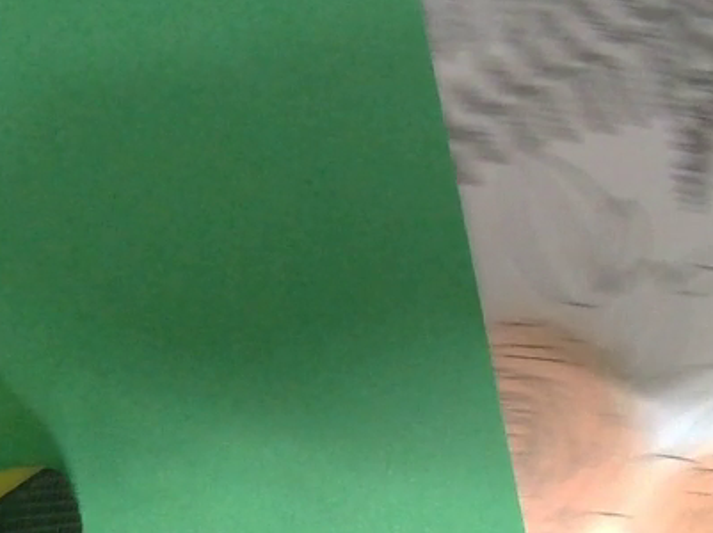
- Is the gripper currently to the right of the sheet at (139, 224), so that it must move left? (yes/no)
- Yes.
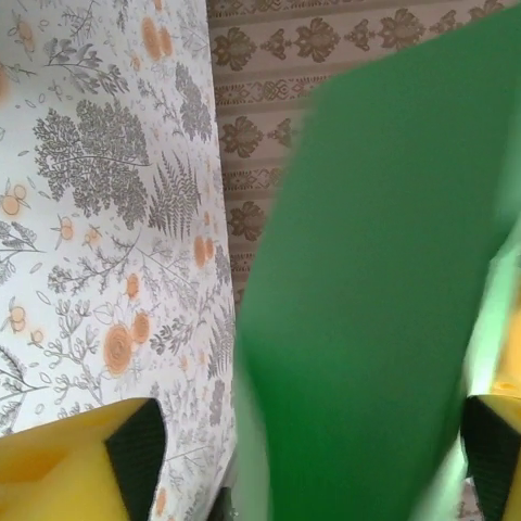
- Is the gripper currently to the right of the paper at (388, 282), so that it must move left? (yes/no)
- No.
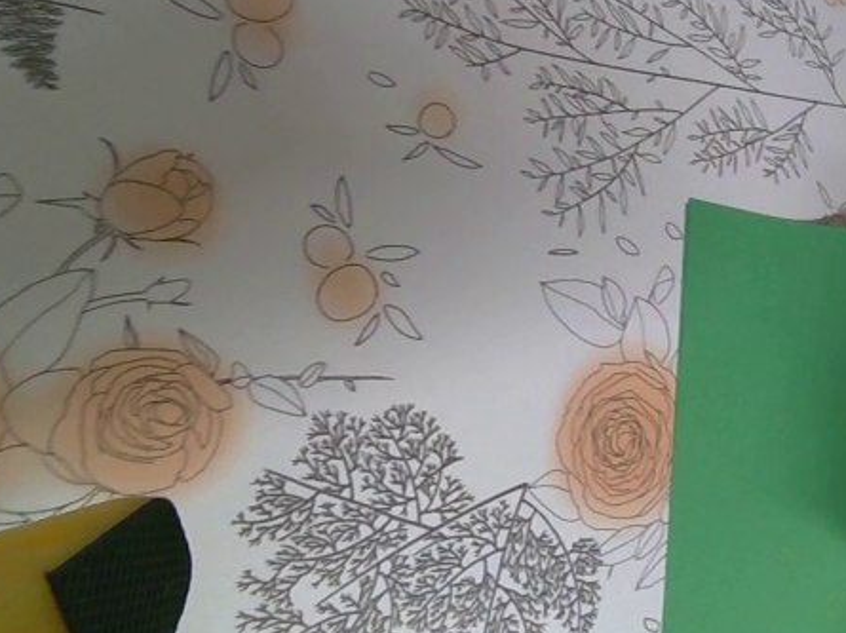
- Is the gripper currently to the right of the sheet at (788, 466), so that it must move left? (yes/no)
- No.
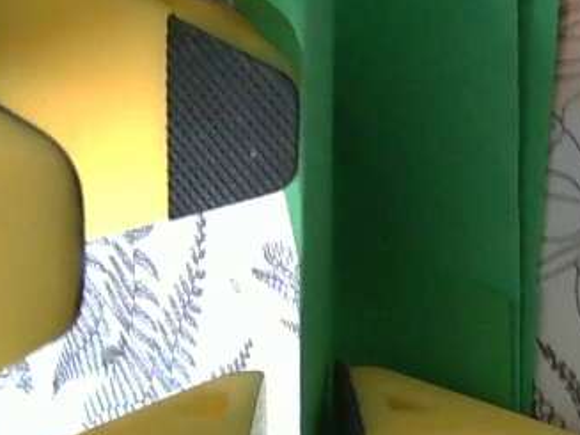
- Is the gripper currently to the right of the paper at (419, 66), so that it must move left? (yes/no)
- No.
